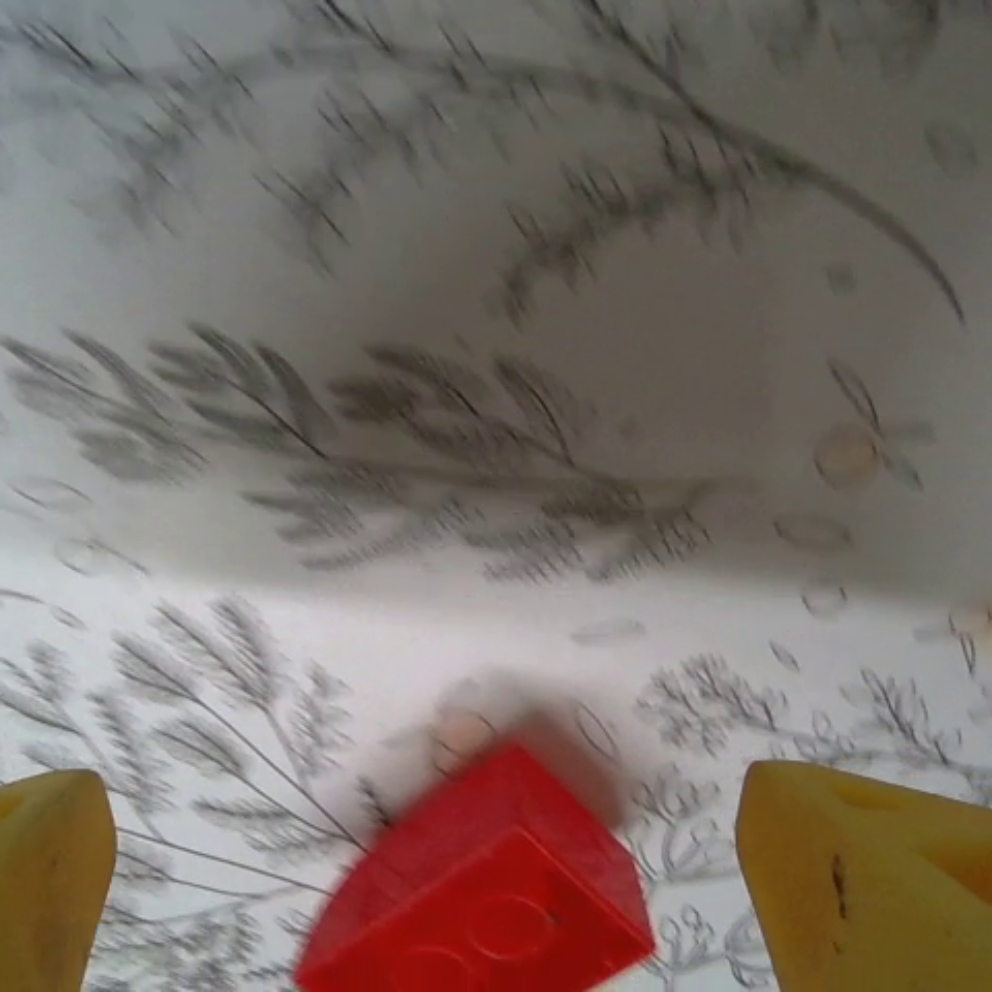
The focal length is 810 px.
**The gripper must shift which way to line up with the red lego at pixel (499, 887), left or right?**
Right

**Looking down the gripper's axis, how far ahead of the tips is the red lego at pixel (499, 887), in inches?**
0.5 in

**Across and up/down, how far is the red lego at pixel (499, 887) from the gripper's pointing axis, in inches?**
Right 0.4 in / down 1.2 in

